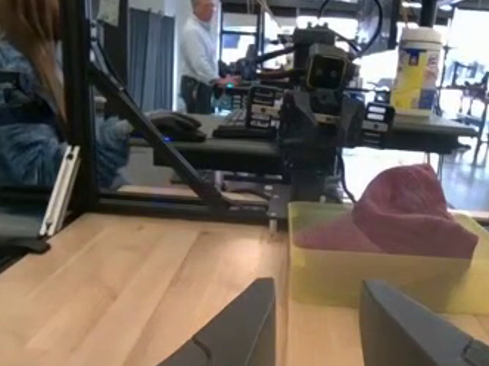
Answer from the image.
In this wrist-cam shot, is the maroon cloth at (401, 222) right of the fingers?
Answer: yes
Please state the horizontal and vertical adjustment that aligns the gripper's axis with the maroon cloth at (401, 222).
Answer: right by 11.9 cm and down by 12.6 cm
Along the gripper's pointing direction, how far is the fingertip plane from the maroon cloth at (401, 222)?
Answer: 37.4 cm
